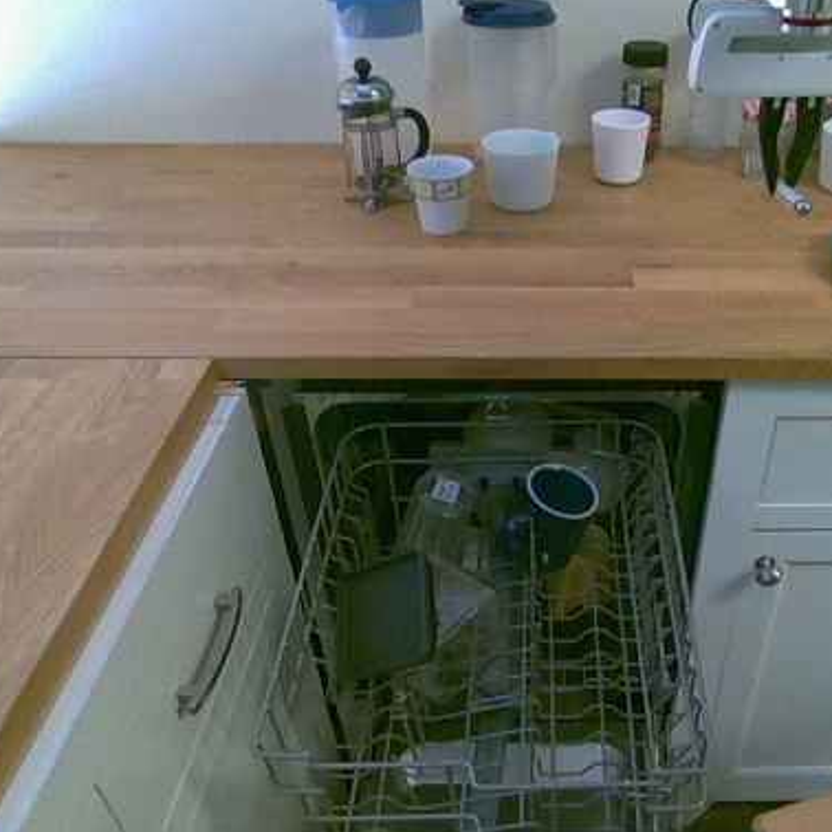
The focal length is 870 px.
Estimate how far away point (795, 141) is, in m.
0.84
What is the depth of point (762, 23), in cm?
76.4
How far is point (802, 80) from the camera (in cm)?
79.4
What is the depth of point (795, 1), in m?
0.73
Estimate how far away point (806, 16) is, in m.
0.75
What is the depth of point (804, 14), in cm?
74.9
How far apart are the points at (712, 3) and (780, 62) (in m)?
0.08
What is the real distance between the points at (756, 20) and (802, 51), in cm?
5.3
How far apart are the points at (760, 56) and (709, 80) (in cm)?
4.8
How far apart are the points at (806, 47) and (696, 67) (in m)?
0.10
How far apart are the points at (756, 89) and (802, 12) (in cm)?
7.7
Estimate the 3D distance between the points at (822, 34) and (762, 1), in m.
0.06
